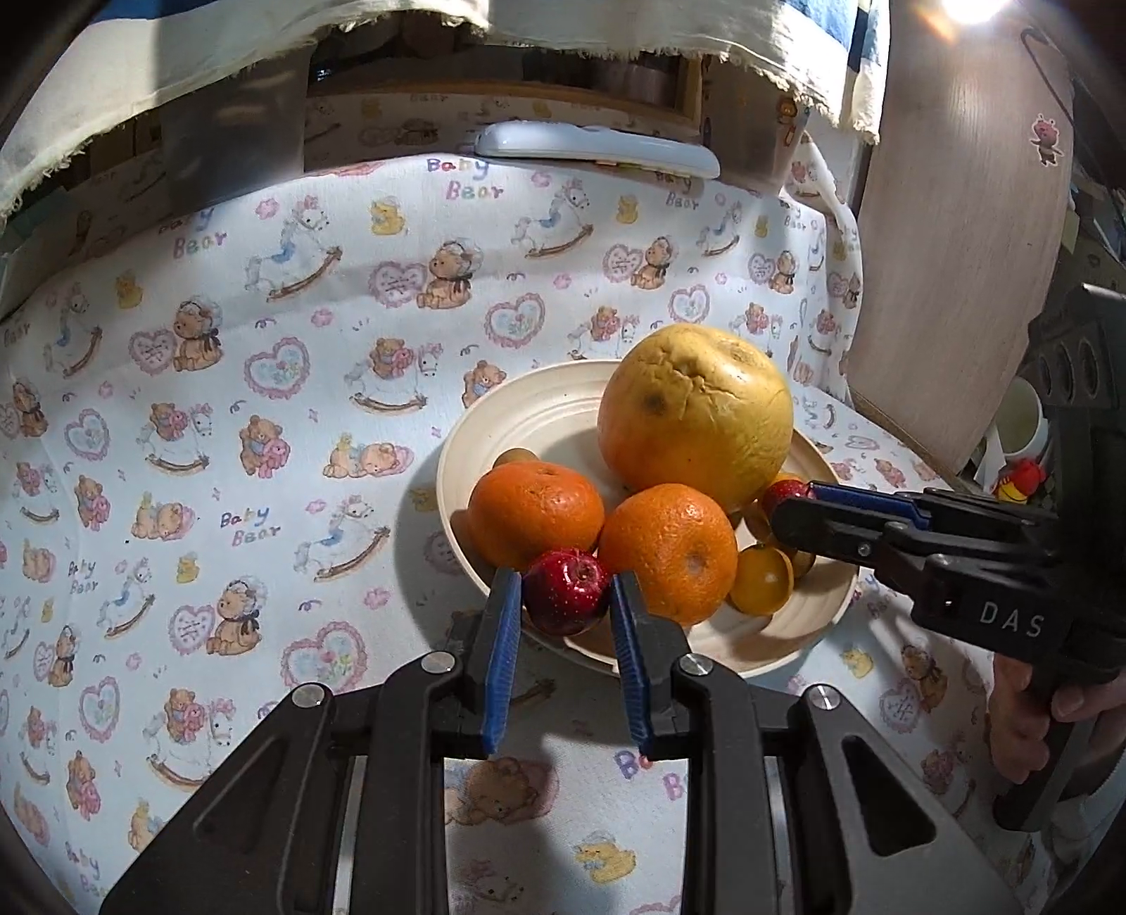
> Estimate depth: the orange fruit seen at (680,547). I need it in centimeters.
13.1
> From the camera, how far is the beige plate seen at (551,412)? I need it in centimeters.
23.3
